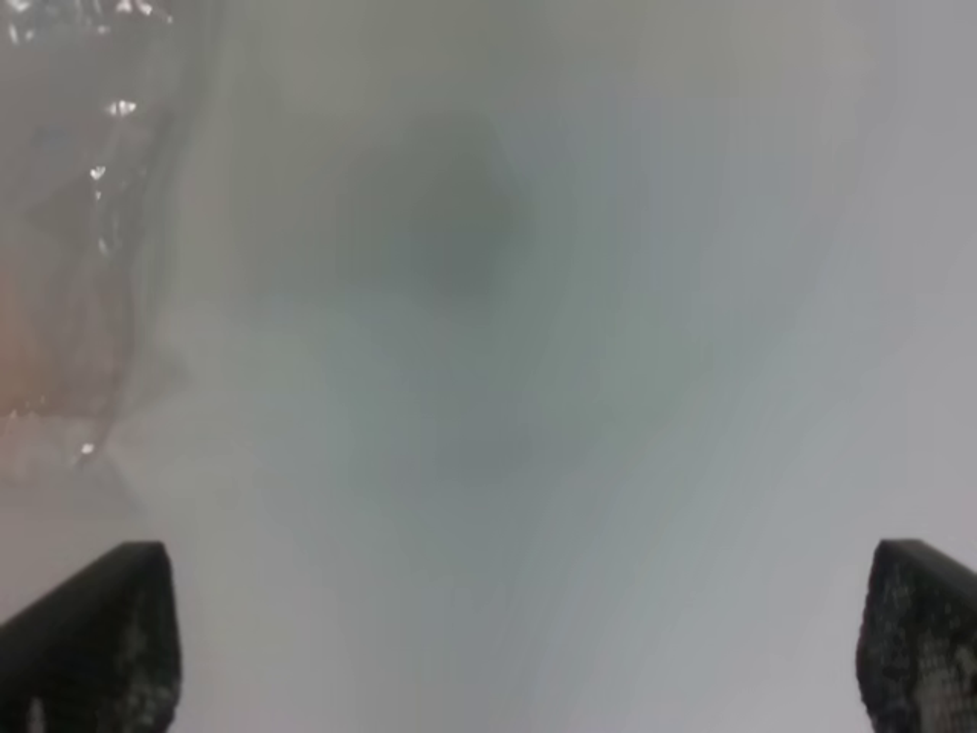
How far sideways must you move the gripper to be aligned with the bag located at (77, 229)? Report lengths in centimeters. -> Approximately 15.1 centimeters to the left.
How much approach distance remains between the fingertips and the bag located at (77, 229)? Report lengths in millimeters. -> That'd be 251 millimeters.
